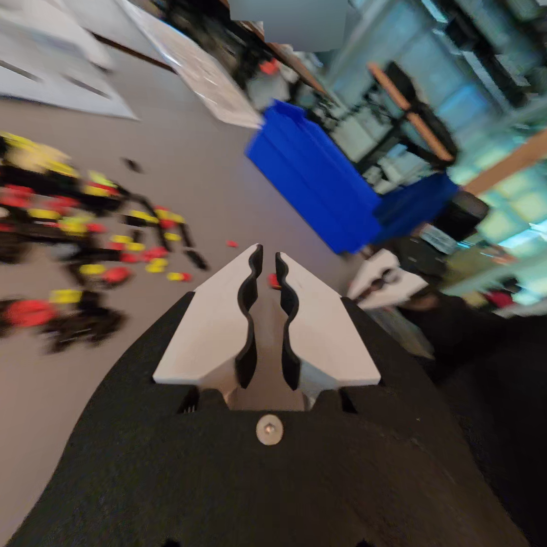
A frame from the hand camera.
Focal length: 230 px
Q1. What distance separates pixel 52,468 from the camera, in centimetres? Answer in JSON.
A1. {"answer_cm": 11.0}

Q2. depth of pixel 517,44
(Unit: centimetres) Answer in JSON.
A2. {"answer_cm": 329.0}

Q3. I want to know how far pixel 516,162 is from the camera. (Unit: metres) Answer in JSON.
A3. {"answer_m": 2.011}

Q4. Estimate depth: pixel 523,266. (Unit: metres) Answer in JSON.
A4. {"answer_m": 3.176}

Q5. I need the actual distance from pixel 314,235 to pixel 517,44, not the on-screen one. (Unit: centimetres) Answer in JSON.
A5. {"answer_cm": 547.9}

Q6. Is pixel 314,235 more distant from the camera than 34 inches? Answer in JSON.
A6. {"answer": false}

